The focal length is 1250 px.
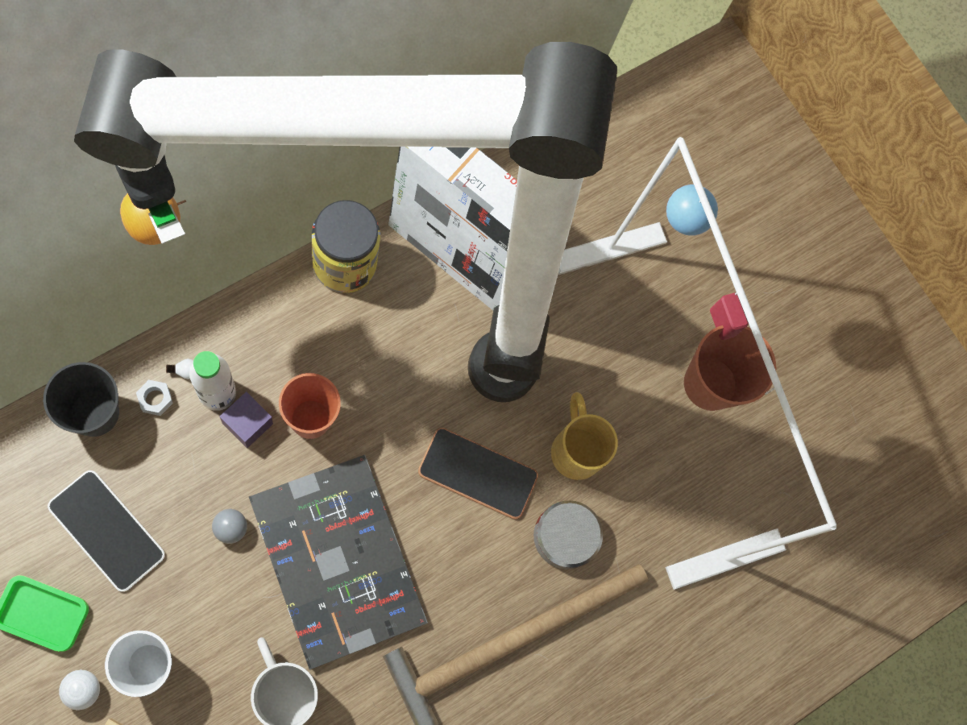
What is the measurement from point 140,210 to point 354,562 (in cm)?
52.9

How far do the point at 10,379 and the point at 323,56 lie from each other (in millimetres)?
813

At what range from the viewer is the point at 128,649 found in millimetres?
1478

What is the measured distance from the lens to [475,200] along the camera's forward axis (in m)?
1.413

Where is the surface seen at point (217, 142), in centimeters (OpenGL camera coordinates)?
(-22.2, 18.3, -104.0)

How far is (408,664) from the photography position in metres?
1.524

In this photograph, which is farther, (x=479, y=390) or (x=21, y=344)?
(x=21, y=344)

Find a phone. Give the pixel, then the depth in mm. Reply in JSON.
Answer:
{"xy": [106, 531], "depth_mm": 1532}

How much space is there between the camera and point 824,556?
1.645 metres

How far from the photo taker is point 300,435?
1.571 m

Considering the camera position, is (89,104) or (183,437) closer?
(89,104)

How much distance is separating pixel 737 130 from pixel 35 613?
1141 millimetres

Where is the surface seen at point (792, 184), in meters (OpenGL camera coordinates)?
(0.440, 0.253, -1.774)

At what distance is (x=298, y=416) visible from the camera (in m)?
1.601

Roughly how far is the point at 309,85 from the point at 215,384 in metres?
0.585

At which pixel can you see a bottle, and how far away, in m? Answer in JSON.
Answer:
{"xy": [213, 381], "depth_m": 1.476}

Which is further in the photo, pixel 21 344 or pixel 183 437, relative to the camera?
pixel 21 344

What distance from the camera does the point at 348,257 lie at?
5.010 feet

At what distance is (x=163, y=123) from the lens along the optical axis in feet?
3.385
